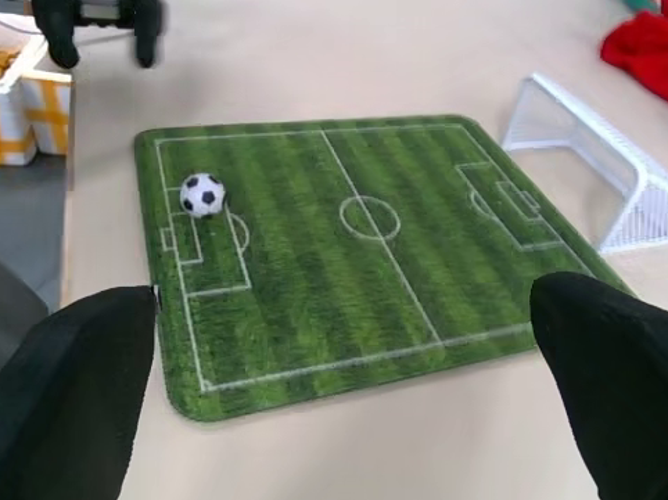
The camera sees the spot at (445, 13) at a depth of 22.0 inches.
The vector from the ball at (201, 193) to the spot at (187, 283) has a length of 1.9 inches.
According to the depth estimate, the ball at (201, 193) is 10.7 inches from the camera.
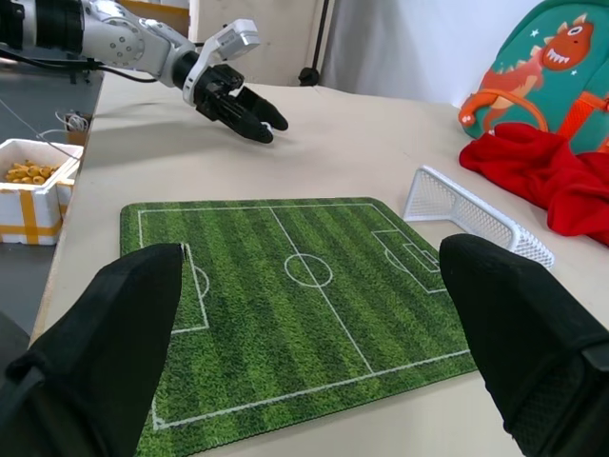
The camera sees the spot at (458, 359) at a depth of 8.2 inches.
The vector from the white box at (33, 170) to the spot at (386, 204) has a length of 59.1 inches.
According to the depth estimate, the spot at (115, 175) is 13.0 inches from the camera.
